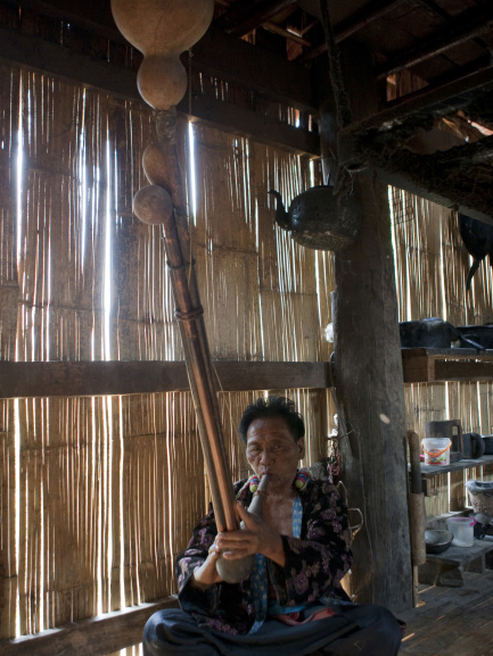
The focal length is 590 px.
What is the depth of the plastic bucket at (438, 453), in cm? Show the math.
Edge pixels: (421, 445), (451, 445)
Physical span ≈ 21.2 cm
Span in pixels = 451 - 421 = 30 px
Distance = focal length · physical span / span in pixels = 590 · 21.2 / 30 = 416.9 cm
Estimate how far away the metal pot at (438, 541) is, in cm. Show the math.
Edge pixels: (424, 541), (451, 541)
Physical span ≈ 18.8 cm
Span in pixels = 451 - 424 = 27 px
Distance = focal length · physical span / span in pixels = 590 · 18.8 / 27 = 410.8 cm
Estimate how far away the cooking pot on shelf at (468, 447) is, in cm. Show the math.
Edge pixels: (452, 447), (485, 447)
Physical span ≈ 25.6 cm
Span in pixels = 485 - 452 = 33 px
Distance = focal length · physical span / span in pixels = 590 · 25.6 / 33 = 457.7 cm
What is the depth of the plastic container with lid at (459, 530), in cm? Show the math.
Edge pixels: (461, 516), (461, 547)
Physical span ≈ 22.3 cm
Span in pixels = 547 - 516 = 31 px
Distance = focal length · physical span / span in pixels = 590 · 22.3 / 31 = 424.4 cm
